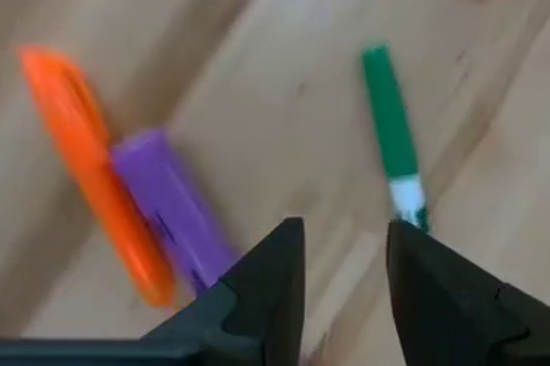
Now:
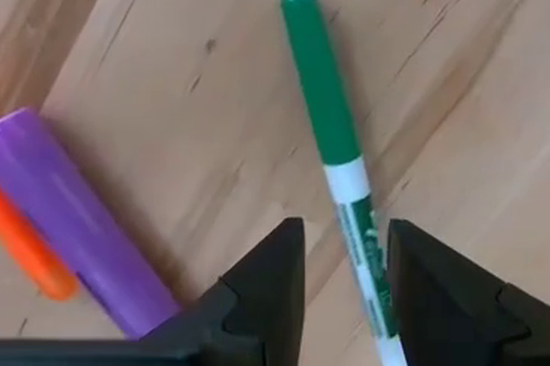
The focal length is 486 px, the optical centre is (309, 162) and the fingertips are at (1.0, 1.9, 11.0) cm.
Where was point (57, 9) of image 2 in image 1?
[186, 53]
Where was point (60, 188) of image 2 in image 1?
[183, 199]
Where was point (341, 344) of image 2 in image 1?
[392, 356]
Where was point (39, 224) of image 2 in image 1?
[157, 234]
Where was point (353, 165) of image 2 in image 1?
[414, 181]
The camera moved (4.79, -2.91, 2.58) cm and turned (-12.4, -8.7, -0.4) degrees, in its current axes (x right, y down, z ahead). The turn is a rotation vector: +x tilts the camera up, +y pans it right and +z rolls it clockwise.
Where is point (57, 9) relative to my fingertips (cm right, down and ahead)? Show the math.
In image 1: (186, 53)
Lens distortion: small
Without the rotation = (186, 53) rotated by (12.4, 8.7, 0.4) degrees = (257, -61)
Shift in x = 257 - 57 = 200 px
Pixels from centre = 257 - 309 = -52 px
Depth = (focal length * move right - pixels from centre * move ahead) / shift = (486 * 4.79 - (-52) * 2.58) / 200 = (2327.94 - (-134.16)) / 200 = 2462.1 / 200 = 12.3 cm
Right of the camera = (x - centre x) * depth / focal length = (57 - 309) * 12.3 / 486 = -6.4 cm
Down from the camera = (y - centre y) * depth / focal length = (9 - 162) * 12.3 / 486 = -3.9 cm
From the fingertips = (right, down, depth) - fingertips = (-6.4, -3.9, 12.3) - (1.0, 1.9, 11.0) = (-7.4, -5.8, 1.3) cm
Would closing now pinch that exact spot? no
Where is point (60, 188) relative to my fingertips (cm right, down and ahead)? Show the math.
In image 1: (183, 199)
Lens distortion: small
Without the rotation = (183, 199) rotated by (12.4, 8.7, 0.4) degrees = (259, 93)
Shift in x = 259 - 60 = 199 px
Pixels from centre = 259 - 309 = -50 px
Depth = (focal length * move right - pixels from centre * move ahead) / shift = (486 * 4.79 - (-50) * 2.58) / 199 = (2327.94 - (-129)) / 199 = 2456.94 / 199 = 12.3 cm
Right of the camera = (x - centre x) * depth / focal length = (60 - 309) * 12.3 / 486 = -6.3 cm
Down from the camera = (y - centre y) * depth / focal length = (188 - 162) * 12.3 / 486 = 0.7 cm
From the fingertips = (right, down, depth) - fingertips = (-6.3, 0.7, 12.3) - (1.0, 1.9, 11.0) = (-7.3, -1.2, 1.3) cm
Would closing now pinch that exact spot? no
